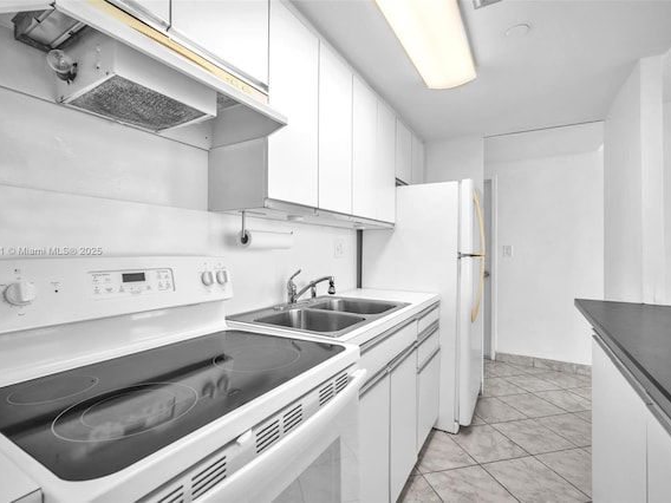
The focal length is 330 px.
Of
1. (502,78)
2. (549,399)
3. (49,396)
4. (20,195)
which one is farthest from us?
(549,399)

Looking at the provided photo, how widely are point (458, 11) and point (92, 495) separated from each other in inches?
77.4

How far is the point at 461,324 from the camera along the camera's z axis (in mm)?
2421

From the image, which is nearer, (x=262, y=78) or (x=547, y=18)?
(x=262, y=78)

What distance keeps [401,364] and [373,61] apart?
1.69 meters

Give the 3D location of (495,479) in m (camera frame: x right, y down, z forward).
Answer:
(0.90, 1.29, 1.91)

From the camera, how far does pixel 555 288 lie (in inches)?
148

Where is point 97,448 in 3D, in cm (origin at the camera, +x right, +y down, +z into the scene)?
(-37, 31, 51)

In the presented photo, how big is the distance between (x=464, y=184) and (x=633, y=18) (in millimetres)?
1123

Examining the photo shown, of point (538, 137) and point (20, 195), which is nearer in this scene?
point (20, 195)

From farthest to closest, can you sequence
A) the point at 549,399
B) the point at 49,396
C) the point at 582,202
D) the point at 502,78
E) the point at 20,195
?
the point at 582,202 > the point at 549,399 > the point at 502,78 > the point at 20,195 > the point at 49,396

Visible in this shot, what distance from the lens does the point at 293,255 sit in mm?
1911

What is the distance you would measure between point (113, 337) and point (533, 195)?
4.21 m

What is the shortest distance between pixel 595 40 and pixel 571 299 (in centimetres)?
278

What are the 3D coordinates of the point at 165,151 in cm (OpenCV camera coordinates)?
(-64, -37, 124)

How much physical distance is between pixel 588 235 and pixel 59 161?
440cm

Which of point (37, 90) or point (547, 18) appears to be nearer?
point (37, 90)

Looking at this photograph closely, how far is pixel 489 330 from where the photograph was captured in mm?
4069

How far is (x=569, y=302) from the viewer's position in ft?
12.1

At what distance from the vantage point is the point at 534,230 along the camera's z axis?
3.87m

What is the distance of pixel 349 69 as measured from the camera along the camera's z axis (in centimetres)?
192

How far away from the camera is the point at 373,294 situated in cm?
234

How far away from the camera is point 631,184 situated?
208 centimetres
